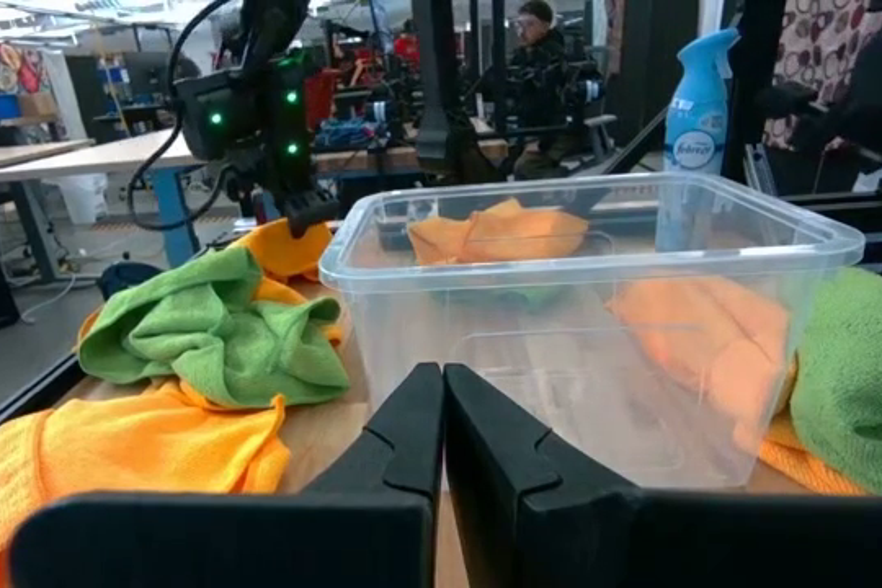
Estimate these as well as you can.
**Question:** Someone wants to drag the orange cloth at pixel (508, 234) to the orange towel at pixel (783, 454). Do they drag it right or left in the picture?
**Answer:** right

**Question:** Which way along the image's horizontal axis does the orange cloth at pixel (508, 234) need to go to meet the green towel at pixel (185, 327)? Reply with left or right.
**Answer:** left

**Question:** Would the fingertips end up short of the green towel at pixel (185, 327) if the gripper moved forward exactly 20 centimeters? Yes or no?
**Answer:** yes

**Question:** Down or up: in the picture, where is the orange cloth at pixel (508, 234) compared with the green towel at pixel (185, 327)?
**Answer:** up

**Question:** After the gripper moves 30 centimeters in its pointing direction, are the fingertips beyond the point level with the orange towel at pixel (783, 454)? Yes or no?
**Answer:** yes

